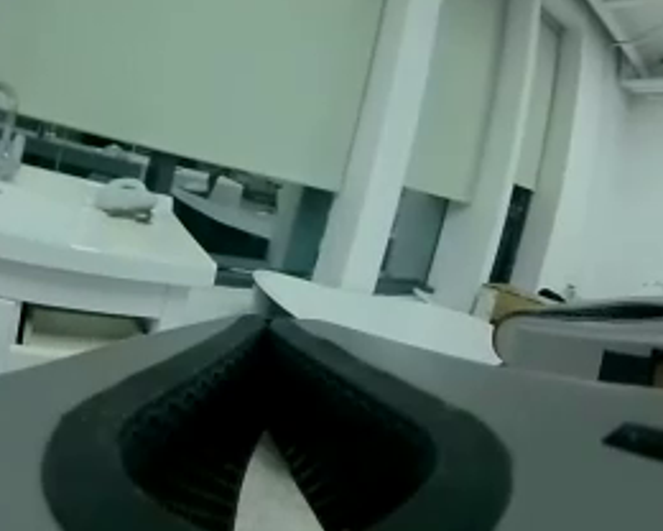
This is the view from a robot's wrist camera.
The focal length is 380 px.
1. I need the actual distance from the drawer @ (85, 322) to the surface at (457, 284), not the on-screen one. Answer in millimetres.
2143
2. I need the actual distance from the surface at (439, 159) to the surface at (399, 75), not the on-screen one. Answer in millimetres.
682
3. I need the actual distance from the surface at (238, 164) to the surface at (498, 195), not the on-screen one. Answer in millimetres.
1609
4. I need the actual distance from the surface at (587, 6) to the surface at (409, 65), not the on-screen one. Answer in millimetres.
2218
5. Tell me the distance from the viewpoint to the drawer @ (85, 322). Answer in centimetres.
75.3
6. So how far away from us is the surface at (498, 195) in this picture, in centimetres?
226.7
